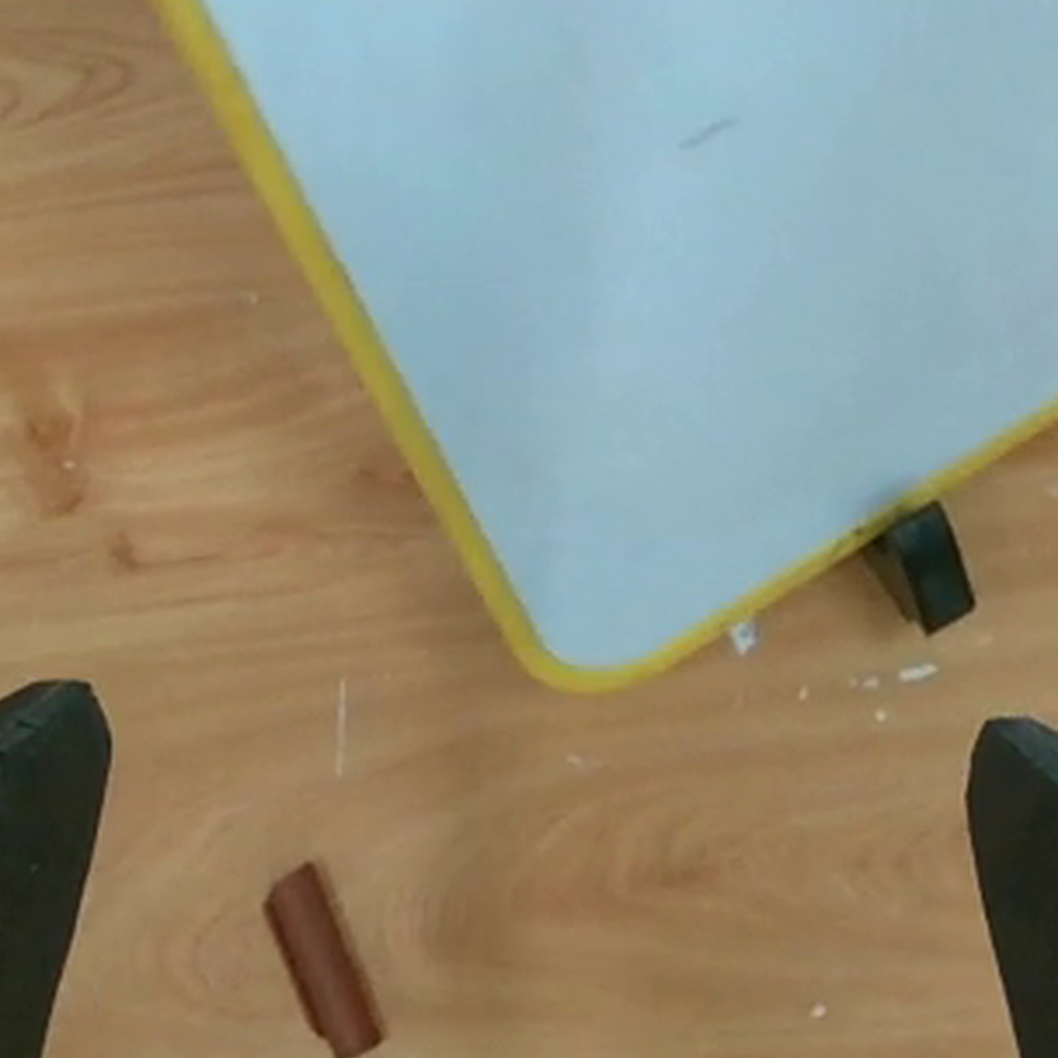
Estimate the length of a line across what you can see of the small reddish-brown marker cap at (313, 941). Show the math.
Actual size ≈ 4.1 cm
Opposite edges: (287, 875), (358, 1053)
Size in the image = √((358 − 287)² + (1053 − 875)²) = 192 px
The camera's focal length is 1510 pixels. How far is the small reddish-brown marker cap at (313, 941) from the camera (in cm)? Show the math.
Distance = focal length × actual size ÷ size in the image = 1510 × 4.1 ÷ 192 = 32.2 cm
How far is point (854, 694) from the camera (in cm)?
34.2
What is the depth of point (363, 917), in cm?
33.4
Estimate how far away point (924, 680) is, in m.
0.34
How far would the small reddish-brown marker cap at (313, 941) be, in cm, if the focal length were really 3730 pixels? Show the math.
Distance = focal length × actual size ÷ size in the image = 3730 × 4.1 ÷ 192 = 79.7 cm
